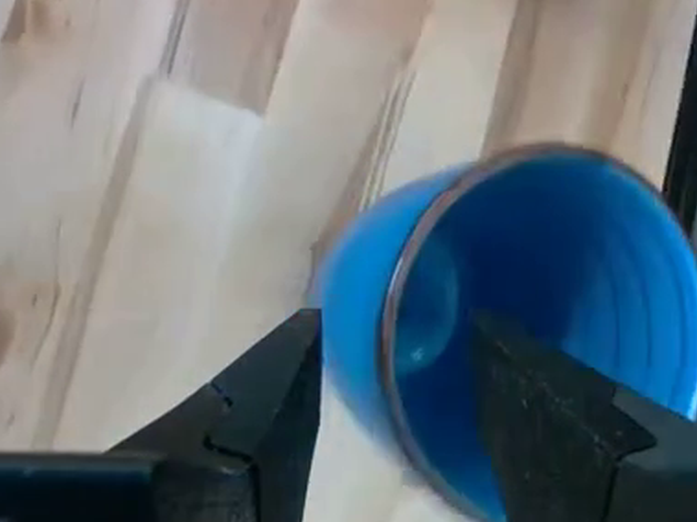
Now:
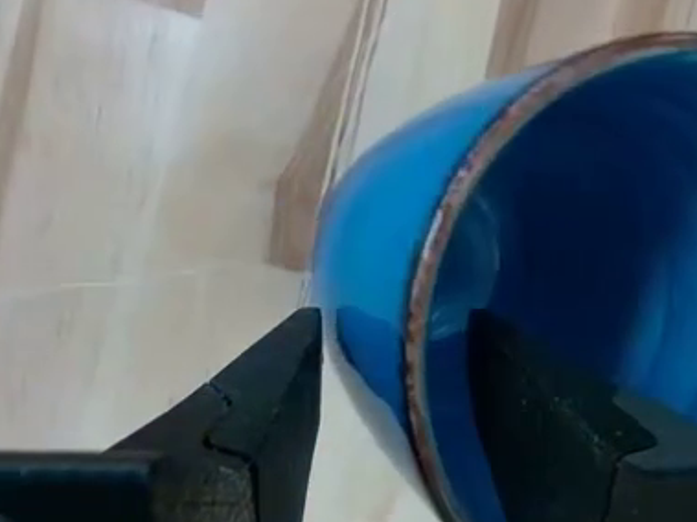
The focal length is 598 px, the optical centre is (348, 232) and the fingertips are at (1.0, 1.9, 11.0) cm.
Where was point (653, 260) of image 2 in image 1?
[571, 316]
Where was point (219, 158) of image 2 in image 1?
[271, 225]
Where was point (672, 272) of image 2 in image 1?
[583, 326]
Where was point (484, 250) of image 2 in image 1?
[448, 293]
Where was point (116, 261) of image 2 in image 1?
[188, 302]
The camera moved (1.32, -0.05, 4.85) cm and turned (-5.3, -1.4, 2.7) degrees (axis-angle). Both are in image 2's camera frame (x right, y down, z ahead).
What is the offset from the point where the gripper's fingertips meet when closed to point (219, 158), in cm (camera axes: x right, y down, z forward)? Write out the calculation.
In image 1: (271, 225)
Lens distortion: small
Corrected for the turn = (271, 225) rotated by (5.3, 1.4, -2.7) degrees = (284, 173)
Parallax in x = 284 - 219 = 65 px
Pixels from centre = 284 - 348 = -64 px
Depth = (focal length · move right - pixels from centre · move ahead) / parallax = (598 · 1.32 - (-64) · 4.85) / 65 = (789.36 - (-310.4)) / 65 = 1099.76 / 65 = 16.9 cm
Right of the camera = (x - centre x) · depth / focal length = (219 - 348) · 16.9 / 598 = -3.6 cm
Down from the camera = (y - centre y) · depth / focal length = (158 - 232) · 16.9 / 598 = -2.1 cm
From the fingertips = (right, down, depth) - fingertips = (-3.6, -2.1, 16.9) - (1.0, 1.9, 11.0) = (-4.6, -4.0, 5.9) cm
If I closed now, would that point be between the fingertips? no
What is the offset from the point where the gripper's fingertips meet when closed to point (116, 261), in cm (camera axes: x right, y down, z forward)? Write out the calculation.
In image 1: (188, 302)
Lens distortion: small
Corrected for the turn = (188, 302) rotated by (5.3, 1.4, -2.7) degrees = (207, 253)
Parallax in x = 207 - 116 = 91 px
Pixels from centre = 207 - 348 = -141 px
Depth = (focal length · move right - pixels from centre · move ahead) / parallax = (598 · 1.32 - (-141) · 4.85) / 91 = (789.36 - (-683.85)) / 91 = 1473.21 / 91 = 16.2 cm
Right of the camera = (x - centre x) · depth / focal length = (116 - 348) · 16.2 / 598 = -6.3 cm
Down from the camera = (y - centre y) · depth / focal length = (261 - 232) · 16.2 / 598 = 0.8 cm
From the fingertips = (right, down, depth) - fingertips = (-6.3, 0.8, 16.2) - (1.0, 1.9, 11.0) = (-7.3, -1.1, 5.2) cm
If I closed now, would that point be between the fingertips? no
